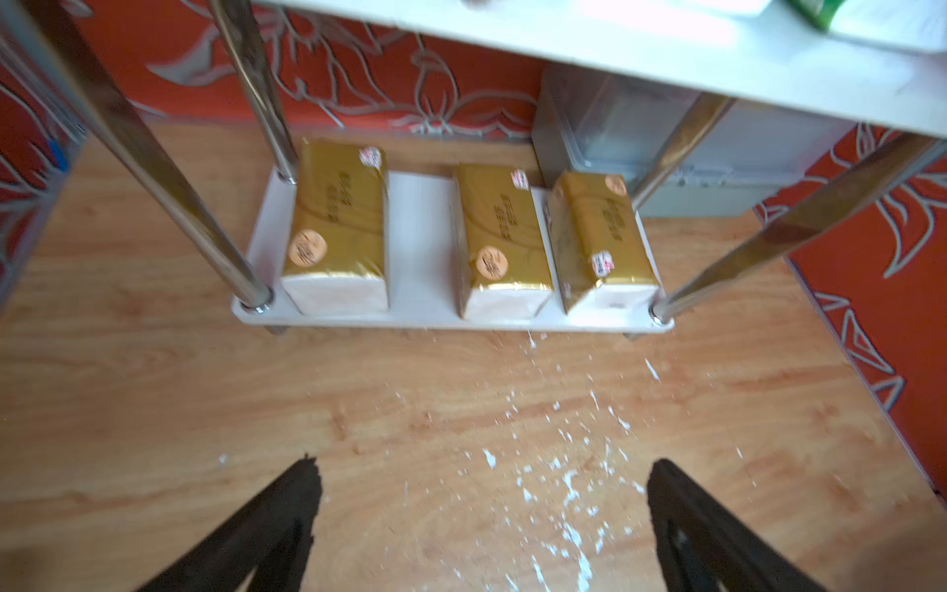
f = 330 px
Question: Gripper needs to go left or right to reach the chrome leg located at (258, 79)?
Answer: left

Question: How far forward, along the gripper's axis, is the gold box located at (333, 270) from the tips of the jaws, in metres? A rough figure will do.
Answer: 0.19 m

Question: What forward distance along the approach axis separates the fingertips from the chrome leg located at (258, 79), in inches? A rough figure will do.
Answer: 11 in

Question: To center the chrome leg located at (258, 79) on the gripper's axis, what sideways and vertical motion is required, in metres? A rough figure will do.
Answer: left by 0.20 m, up by 0.11 m

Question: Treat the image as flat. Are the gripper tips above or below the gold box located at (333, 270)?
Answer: below

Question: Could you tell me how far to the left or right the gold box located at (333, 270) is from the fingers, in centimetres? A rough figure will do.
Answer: left by 12 cm

